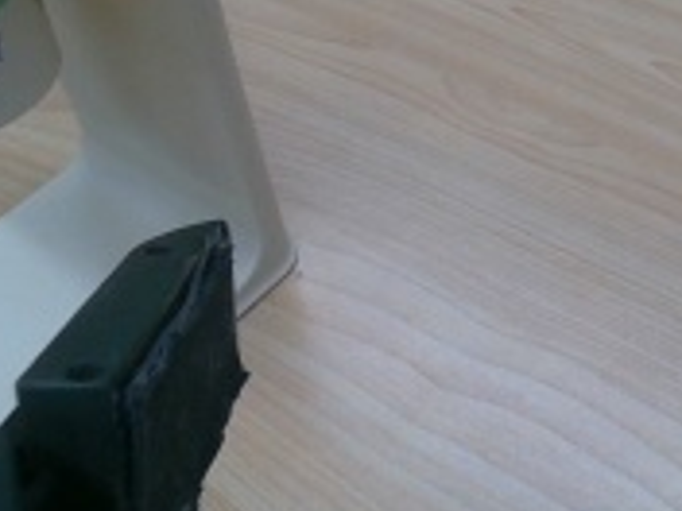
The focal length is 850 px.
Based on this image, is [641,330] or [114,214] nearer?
[641,330]

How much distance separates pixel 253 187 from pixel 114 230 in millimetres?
71

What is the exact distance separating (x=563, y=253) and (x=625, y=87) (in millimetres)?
100

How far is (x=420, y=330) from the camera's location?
0.945 feet

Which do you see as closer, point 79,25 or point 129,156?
point 79,25

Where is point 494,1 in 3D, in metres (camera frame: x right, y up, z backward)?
(0.076, 0.126, -0.407)

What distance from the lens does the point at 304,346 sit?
11.46 inches

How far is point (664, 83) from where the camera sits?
1.155 feet

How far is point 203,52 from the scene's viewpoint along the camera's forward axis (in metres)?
0.24

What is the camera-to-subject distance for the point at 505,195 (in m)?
0.32

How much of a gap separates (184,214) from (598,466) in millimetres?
167

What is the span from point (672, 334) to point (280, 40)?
0.23 meters

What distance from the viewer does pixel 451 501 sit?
0.25 meters

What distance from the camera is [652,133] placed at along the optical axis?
1.095 feet

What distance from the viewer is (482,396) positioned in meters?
0.27

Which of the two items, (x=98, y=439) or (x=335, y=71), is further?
(x=335, y=71)

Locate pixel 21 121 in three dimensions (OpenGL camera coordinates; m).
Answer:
(-0.142, 0.060, -0.389)
